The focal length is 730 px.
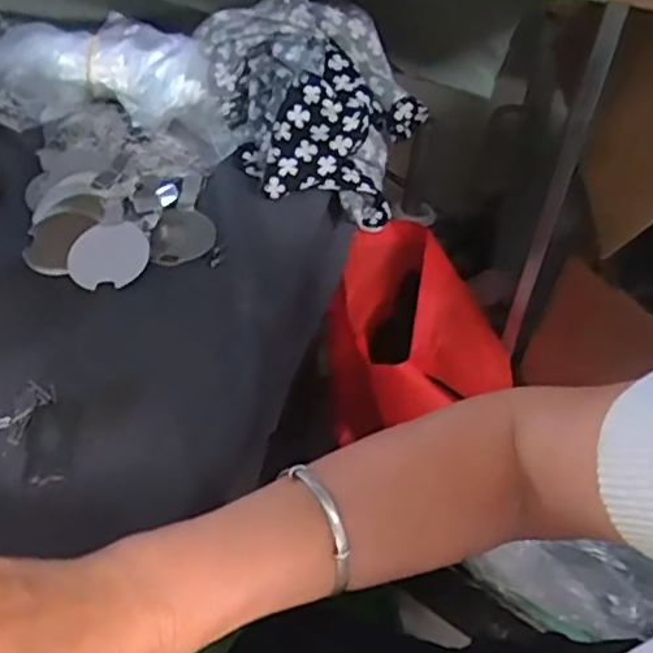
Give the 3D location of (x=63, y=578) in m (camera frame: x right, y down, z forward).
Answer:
(-0.101, 0.097, 0.281)

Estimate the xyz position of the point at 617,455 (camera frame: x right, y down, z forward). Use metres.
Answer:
(0.121, 0.054, 0.300)

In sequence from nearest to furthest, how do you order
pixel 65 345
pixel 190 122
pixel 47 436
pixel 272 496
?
1. pixel 272 496
2. pixel 47 436
3. pixel 65 345
4. pixel 190 122

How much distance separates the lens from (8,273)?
0.500 metres

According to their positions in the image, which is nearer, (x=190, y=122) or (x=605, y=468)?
(x=605, y=468)

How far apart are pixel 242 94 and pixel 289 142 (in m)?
0.089

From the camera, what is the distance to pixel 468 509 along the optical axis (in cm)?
34.8

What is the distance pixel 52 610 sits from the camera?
0.261 m

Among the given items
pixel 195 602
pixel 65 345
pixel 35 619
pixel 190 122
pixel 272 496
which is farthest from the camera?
pixel 190 122

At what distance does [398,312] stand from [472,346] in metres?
0.098

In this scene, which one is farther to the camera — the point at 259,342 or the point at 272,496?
the point at 259,342

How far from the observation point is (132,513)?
386mm

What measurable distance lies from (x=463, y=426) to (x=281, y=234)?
26.6 cm

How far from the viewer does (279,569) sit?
1.022 ft

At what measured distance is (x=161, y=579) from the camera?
0.296m

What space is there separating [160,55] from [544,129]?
19.54 inches

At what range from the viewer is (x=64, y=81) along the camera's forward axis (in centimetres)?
60.4

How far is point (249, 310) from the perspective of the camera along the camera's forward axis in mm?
492

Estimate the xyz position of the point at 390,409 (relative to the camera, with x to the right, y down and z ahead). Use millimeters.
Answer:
(67, 85, 748)

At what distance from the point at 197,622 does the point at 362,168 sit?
431mm

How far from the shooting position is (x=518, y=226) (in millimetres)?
1112

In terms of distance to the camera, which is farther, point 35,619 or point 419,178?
point 419,178

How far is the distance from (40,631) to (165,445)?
0.165 meters
